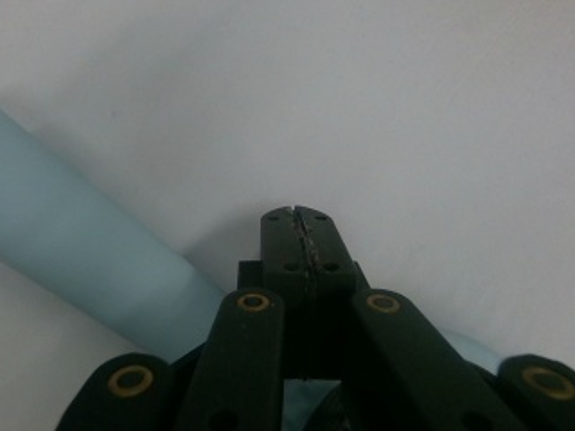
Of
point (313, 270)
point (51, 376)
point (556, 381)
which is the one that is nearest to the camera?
point (556, 381)

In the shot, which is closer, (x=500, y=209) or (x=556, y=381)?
(x=556, y=381)

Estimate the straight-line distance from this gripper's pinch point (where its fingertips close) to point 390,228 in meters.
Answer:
0.030

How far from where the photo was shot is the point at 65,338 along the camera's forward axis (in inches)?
4.06

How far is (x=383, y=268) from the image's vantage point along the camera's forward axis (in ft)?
0.384

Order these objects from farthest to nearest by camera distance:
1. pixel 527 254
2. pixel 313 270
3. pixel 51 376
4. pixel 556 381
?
pixel 527 254, pixel 51 376, pixel 313 270, pixel 556 381

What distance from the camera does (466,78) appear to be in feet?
0.426

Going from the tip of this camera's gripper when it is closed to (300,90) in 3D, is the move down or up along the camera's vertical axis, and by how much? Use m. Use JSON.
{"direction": "up", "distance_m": 0.047}

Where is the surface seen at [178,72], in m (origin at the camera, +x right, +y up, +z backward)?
(-0.034, 0.044, -0.119)

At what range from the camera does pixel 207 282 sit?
0.098 m

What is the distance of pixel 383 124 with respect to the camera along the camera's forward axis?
12.4cm

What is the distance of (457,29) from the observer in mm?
132

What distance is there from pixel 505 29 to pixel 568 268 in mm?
79

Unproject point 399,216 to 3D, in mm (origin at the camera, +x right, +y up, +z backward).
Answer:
(33, 0, -120)

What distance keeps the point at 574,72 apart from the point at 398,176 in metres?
0.071

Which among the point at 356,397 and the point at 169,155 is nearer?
the point at 356,397

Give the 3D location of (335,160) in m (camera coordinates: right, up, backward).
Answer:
(0.014, 0.017, -0.120)

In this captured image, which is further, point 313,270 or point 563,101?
point 563,101

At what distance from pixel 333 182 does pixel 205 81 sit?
5.0 cm

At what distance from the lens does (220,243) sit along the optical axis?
0.113 meters

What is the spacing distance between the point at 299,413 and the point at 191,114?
0.286ft

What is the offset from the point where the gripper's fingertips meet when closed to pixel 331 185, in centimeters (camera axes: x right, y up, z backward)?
(1.2, 1.6, -0.5)

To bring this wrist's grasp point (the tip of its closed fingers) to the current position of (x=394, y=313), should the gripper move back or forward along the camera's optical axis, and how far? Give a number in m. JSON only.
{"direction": "back", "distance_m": 0.042}

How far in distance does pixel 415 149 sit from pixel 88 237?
9.9 centimetres

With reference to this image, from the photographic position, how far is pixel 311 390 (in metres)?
0.087

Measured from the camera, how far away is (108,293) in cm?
9.5

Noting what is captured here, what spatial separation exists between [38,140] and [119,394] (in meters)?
0.090
